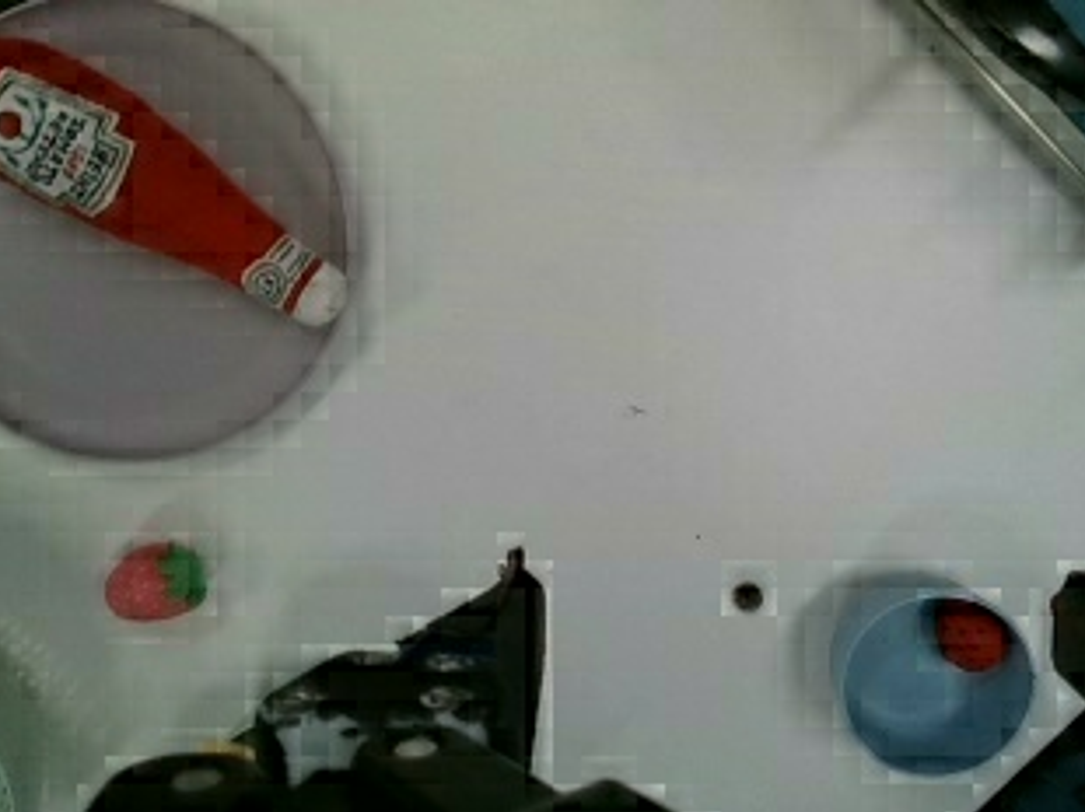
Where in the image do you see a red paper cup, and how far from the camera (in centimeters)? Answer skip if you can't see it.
skip
I want to know how far the blue cup is from the camera. Answer skip if you can't see it.
58.5 cm.
